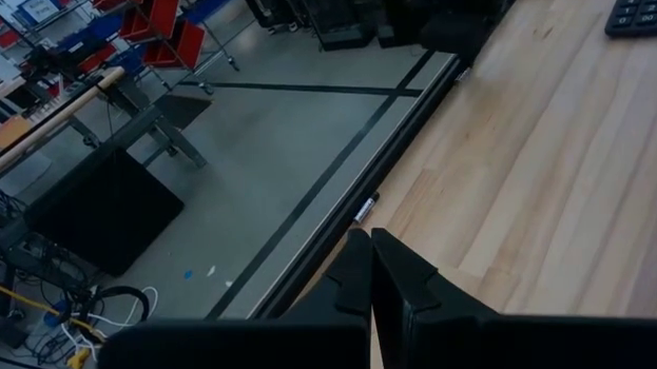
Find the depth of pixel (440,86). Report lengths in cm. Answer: 47.5 centimetres.
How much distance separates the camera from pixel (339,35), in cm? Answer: 284.7 centimetres.
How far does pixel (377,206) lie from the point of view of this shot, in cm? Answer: 40.0 centimetres.
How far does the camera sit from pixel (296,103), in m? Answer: 2.623 metres.
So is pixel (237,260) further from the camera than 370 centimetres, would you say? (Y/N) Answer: N.
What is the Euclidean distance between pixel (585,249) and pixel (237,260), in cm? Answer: 165.2 centimetres.
